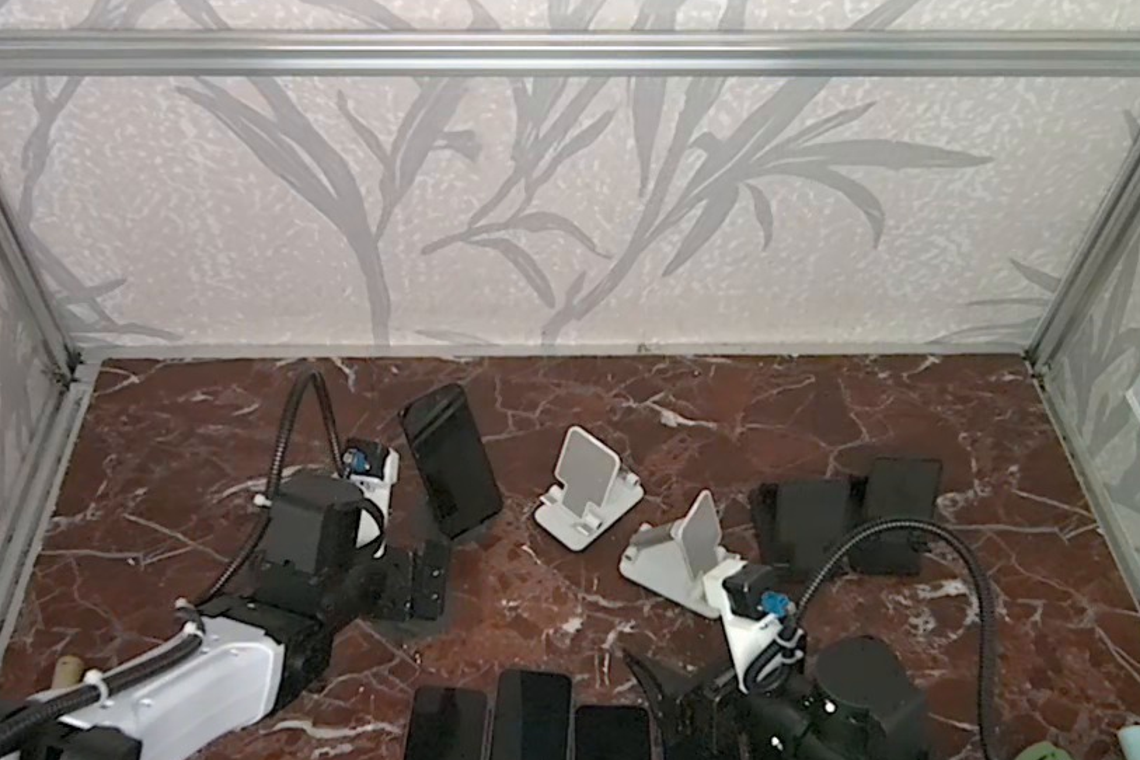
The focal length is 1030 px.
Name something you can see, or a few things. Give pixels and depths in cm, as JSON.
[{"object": "black phone on white stand", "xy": [532, 703], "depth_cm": 96.4}, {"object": "black phone stand", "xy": [799, 523], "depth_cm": 100.5}, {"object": "black phone", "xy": [440, 724], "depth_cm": 94.5}, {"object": "black stand", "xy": [898, 495], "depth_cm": 101.3}, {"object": "white phone stand back", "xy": [592, 491], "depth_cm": 103.6}]
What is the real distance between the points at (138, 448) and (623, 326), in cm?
58.9
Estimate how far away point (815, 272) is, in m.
1.22
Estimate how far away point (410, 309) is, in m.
1.25
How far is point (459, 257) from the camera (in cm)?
119.5
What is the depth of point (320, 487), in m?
0.76
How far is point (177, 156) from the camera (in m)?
1.08
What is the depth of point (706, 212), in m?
1.15
